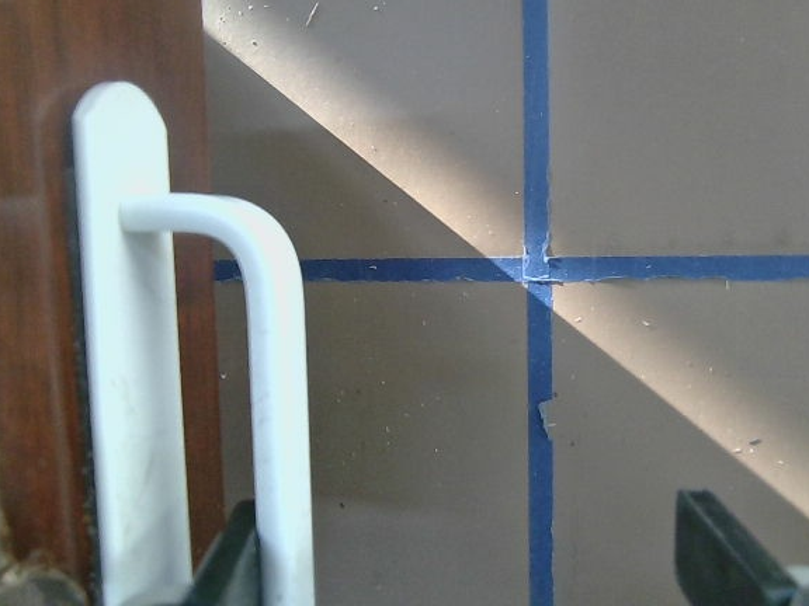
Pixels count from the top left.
Horizontally, the handle located at <129, 216> is offset from the gripper to the left.
